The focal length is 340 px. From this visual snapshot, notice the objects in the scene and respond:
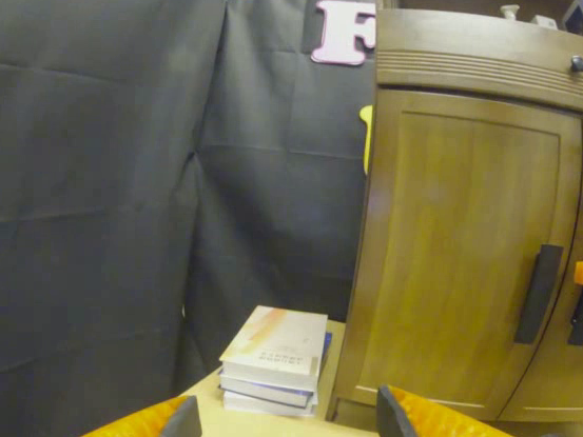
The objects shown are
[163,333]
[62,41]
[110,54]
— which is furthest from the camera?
[163,333]

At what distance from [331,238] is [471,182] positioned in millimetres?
653

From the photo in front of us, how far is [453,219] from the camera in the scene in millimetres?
415

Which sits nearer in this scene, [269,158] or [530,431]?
[530,431]

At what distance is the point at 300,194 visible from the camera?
3.424 feet

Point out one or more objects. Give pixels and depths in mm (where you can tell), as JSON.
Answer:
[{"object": "small knob", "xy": [578, 63]}, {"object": "wooden shoe cabinet", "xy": [455, 252], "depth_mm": 418}]

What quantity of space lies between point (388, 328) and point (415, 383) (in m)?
0.13

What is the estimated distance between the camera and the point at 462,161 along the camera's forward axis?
401mm

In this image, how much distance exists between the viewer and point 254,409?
0.55 m

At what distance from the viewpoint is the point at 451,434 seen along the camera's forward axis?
84mm

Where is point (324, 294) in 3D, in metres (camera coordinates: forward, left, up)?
(1.046, -0.105, -0.275)

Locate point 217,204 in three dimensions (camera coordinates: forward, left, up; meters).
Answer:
(1.058, 0.236, 0.051)

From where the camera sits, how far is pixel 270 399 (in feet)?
1.78

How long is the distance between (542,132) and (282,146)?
31.62 inches

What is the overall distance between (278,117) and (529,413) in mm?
1106

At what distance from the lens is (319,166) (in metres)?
1.03

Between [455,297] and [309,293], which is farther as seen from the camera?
[309,293]

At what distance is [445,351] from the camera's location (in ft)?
1.43
